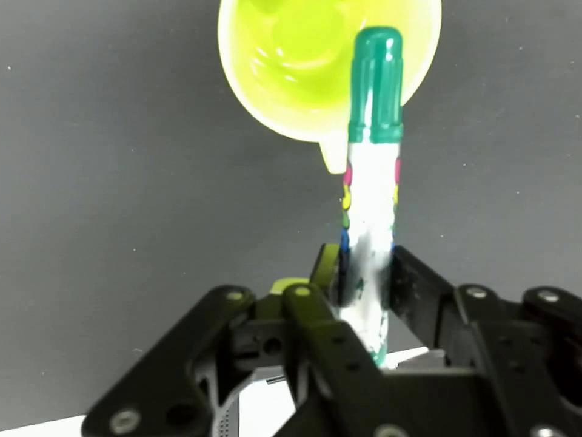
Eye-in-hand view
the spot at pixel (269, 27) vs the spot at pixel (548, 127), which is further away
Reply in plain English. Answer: Out of the spot at pixel (269, 27) and the spot at pixel (548, 127), the one further from the camera is the spot at pixel (548, 127).
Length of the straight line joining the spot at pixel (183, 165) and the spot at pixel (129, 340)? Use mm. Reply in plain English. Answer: The distance from the spot at pixel (183, 165) to the spot at pixel (129, 340) is 186 mm.
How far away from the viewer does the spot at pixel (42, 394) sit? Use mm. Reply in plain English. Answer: The distance from the camera to the spot at pixel (42, 394) comes out to 427 mm.
